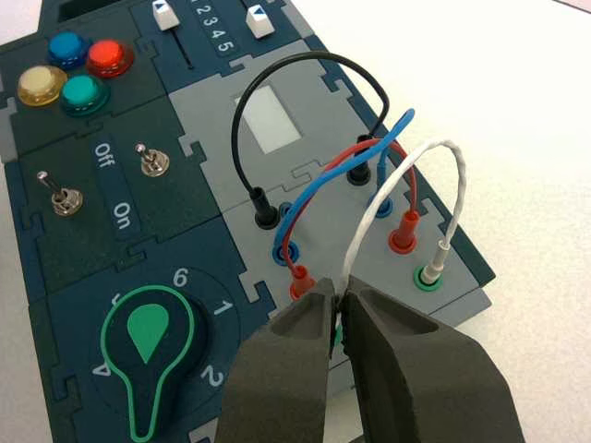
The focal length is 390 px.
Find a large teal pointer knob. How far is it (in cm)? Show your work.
Location: (152, 332)
Opposite edges: (100, 335), (180, 379)
Size in the image = sqrt((180 - 100)**2 + (379 - 335)**2) = 91 px
Actual size ~ 4.0 cm
Depth = focal length * actual size / size in the image = 390 * 4.0 / 91 = 17.1 cm
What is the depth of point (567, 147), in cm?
32.3
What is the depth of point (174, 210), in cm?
21.8
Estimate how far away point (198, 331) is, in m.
0.177
